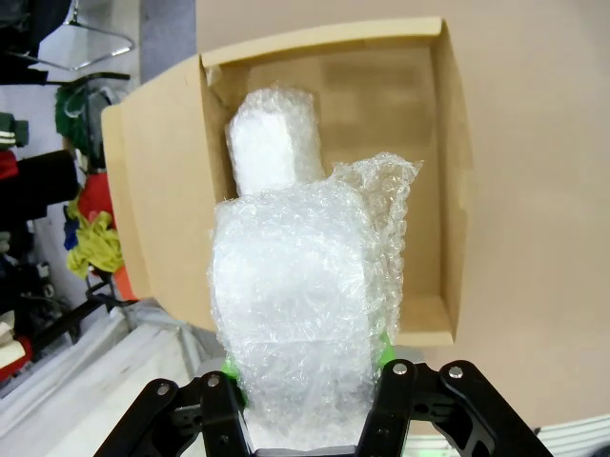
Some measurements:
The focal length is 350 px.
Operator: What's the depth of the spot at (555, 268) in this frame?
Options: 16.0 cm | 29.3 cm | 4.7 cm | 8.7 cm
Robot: 29.3 cm
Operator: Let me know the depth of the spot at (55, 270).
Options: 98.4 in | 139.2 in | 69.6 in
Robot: 69.6 in
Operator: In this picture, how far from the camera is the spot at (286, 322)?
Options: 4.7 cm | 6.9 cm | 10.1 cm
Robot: 10.1 cm
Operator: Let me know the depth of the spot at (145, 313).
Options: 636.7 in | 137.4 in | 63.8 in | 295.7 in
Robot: 63.8 in
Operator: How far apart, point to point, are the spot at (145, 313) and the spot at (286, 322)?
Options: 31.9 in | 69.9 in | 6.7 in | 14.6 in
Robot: 69.9 in
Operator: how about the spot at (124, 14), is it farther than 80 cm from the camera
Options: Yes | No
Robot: Yes
